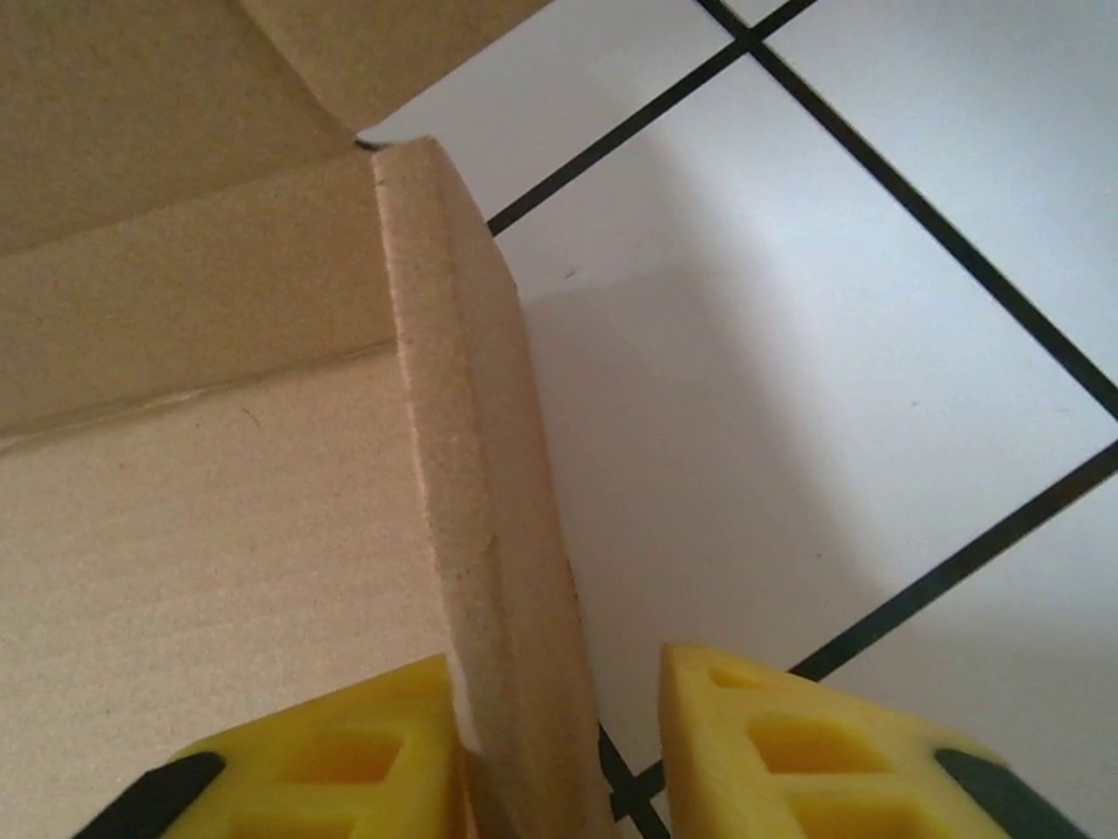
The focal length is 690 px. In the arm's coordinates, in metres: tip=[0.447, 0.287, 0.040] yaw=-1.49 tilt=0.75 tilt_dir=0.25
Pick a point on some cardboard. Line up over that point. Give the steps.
Cardboard: at (276, 481)
Where the gripper would land: (573, 681)
Error right in the picture ≈ -0.060 m
Error up in the picture ≈ 0.035 m
Picture right, in the arm's axes = (cos(yaw), sin(yaw)) = (cos(-1.49), sin(-1.49)) = (0.081, -0.997)
Picture up, in the arm's axes = (-sin(yaw), cos(yaw)) = (0.997, 0.081)
Move = error right × picture right + error up × picture up = -0.060 × (0.081, -0.997) + 0.035 × (0.997, 0.081) = (0.030, 0.063) m
Goal = tip + move = (0.447, 0.287) + (0.030, 0.063) = (0.477, 0.350) m
Distance to move = √(0.030² + 0.063²) = 0.070 m
Lined up before moving (within 0.02 m)? 0.070 ≥ 0.02, so no
